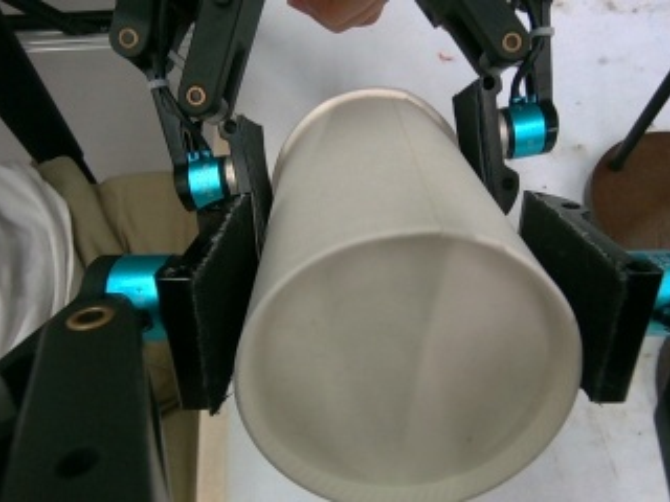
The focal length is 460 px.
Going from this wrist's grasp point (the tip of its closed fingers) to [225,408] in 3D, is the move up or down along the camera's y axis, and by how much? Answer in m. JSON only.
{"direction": "down", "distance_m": 0.066}

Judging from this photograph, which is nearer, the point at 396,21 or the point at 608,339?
the point at 608,339

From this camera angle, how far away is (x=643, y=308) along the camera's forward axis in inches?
2.81

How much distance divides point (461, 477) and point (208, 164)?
105 mm

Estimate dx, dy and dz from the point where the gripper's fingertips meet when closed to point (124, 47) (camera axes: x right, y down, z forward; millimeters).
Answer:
(-72, -63, 16)

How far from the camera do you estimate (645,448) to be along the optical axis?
0.188m

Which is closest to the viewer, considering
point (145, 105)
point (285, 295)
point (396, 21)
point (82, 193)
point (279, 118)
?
point (285, 295)

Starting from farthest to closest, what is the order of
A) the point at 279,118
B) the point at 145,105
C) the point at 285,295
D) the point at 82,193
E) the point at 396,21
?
1. the point at 145,105
2. the point at 82,193
3. the point at 396,21
4. the point at 279,118
5. the point at 285,295

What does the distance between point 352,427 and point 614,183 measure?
0.753ft

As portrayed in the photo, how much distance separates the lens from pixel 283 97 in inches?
12.00

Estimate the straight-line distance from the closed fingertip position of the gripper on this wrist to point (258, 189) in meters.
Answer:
0.052

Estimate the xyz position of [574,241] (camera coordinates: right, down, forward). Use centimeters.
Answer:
(4.5, -0.2, 8.3)

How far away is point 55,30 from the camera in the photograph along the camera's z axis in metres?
1.319

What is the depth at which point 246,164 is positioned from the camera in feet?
0.442

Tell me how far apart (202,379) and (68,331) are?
23 mm

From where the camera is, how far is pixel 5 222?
322mm

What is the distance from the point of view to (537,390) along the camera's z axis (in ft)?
0.248

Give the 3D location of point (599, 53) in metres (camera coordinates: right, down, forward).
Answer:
(0.183, -0.137, 0.305)

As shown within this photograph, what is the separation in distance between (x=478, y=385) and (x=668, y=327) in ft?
0.115

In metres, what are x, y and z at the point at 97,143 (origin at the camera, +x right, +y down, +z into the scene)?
(-0.586, -0.267, 1.140)

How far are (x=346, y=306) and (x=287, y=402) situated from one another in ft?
0.068

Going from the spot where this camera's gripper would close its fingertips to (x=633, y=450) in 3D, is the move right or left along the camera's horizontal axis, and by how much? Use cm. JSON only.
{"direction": "right", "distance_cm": 11.4}

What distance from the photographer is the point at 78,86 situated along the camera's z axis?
4.074 feet

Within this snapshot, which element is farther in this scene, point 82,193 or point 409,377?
point 82,193

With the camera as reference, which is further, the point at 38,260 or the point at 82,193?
the point at 82,193

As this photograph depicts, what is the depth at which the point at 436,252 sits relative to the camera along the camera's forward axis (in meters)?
0.064

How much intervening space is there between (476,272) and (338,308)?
0.069ft
